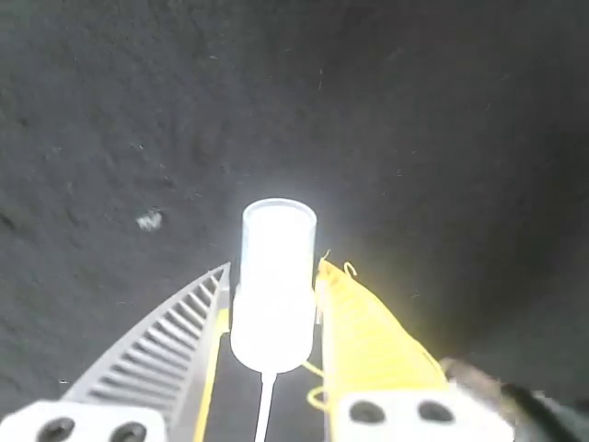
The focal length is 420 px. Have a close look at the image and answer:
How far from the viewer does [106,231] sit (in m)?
0.222

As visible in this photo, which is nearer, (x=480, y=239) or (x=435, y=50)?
(x=435, y=50)

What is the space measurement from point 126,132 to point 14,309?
131 millimetres

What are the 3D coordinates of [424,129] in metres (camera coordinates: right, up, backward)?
(0.067, 0.041, -0.198)

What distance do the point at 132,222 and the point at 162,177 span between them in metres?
0.031

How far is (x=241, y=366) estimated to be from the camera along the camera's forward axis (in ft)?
0.842

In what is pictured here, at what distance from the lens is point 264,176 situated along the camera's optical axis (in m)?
0.209

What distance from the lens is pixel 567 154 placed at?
0.665ft

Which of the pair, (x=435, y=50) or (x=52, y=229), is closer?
(x=435, y=50)

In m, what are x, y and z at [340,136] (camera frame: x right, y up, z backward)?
(0.028, 0.038, -0.200)

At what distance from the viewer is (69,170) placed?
20.9 cm

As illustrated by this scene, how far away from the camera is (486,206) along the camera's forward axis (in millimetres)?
214

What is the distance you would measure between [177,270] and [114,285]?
0.038 meters

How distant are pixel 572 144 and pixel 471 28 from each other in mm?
77

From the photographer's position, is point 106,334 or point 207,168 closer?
point 207,168

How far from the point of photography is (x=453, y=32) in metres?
0.182

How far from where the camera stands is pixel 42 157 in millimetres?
207

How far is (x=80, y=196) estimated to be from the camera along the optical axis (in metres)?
0.214

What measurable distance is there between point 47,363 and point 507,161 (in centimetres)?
28.4

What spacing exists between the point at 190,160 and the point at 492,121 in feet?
0.476

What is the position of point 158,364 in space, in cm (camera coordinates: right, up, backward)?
(-2.6, -3.1, -8.8)
